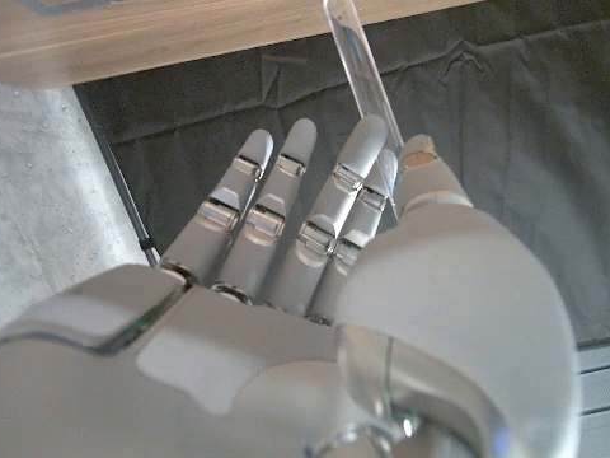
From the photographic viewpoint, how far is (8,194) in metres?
0.463

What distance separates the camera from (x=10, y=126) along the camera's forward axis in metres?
0.493

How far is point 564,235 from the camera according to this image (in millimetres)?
688

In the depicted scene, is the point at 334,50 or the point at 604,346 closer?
the point at 334,50

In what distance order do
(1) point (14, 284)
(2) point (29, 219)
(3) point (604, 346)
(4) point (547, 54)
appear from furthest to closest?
1. (3) point (604, 346)
2. (4) point (547, 54)
3. (2) point (29, 219)
4. (1) point (14, 284)

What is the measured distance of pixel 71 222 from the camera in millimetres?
572

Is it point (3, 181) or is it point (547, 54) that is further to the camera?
point (547, 54)

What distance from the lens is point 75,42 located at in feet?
1.335

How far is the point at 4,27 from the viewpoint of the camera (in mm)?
338

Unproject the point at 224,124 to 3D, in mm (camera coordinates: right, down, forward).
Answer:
(-172, -207, 618)

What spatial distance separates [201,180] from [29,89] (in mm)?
325

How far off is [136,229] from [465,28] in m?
0.821

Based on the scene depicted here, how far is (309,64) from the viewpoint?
583 millimetres

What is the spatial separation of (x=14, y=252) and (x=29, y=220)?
0.060 metres

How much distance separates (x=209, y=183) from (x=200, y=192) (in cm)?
3.0

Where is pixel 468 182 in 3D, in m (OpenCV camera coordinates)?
(0.382, -0.099, 0.652)

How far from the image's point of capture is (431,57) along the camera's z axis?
22.79 inches
